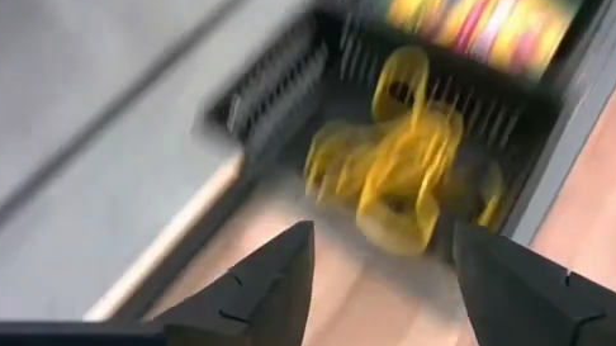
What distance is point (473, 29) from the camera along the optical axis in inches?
9.70

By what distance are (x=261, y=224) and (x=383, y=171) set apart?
0.658ft

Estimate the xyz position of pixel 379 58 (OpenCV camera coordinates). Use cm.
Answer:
(4.4, -7.0, 24.7)

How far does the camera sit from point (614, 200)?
13.24 inches

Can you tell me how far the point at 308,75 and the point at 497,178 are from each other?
0.438ft

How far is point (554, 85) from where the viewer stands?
0.196m

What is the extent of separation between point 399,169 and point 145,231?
0.315 metres

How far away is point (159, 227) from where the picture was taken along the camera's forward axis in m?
0.429

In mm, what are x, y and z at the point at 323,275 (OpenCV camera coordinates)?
(15, 89, 358)

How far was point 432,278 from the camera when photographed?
33.9 cm

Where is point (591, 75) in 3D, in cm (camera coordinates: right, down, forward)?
(18.4, -6.3, 24.7)

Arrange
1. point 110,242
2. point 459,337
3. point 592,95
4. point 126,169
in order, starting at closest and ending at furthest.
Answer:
point 592,95
point 459,337
point 110,242
point 126,169

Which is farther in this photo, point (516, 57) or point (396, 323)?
point (396, 323)

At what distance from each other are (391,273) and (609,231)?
0.190 metres

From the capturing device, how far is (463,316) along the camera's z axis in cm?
32.0

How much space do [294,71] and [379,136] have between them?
0.220ft

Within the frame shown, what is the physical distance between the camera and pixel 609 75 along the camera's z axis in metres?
0.245

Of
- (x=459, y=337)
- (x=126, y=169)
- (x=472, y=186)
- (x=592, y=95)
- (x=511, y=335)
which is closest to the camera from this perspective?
(x=511, y=335)

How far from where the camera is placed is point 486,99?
0.708ft

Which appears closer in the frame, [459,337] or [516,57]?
[516,57]

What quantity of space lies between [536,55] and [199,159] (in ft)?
1.154

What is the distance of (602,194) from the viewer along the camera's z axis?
341 mm
